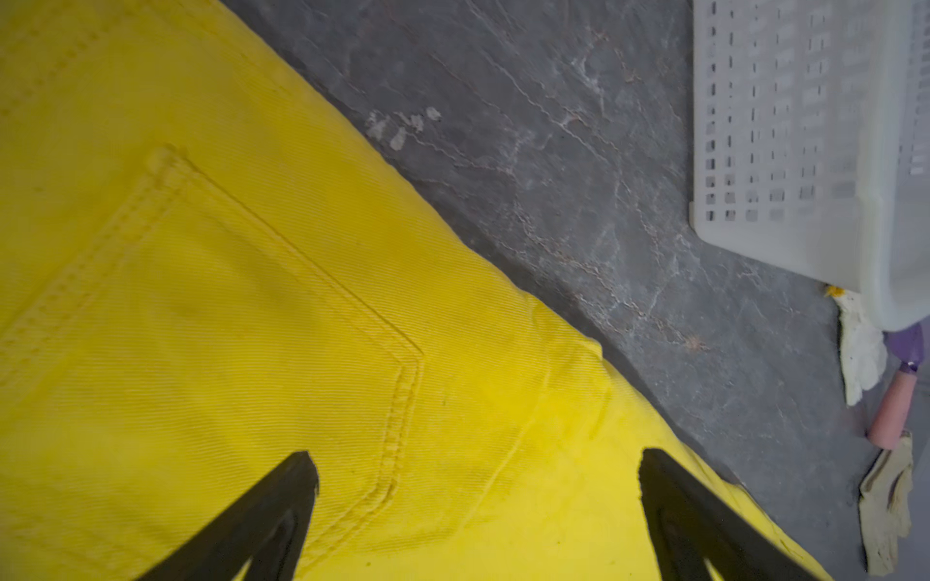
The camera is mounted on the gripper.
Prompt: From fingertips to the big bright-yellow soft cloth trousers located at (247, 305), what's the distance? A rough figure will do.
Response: 0.10 metres

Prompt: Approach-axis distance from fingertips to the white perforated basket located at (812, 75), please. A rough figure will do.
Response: 0.12 metres

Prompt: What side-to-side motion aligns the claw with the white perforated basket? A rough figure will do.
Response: 0.16 metres to the right

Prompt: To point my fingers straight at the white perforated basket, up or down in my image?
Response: up

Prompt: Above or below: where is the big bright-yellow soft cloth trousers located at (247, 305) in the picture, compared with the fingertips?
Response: above

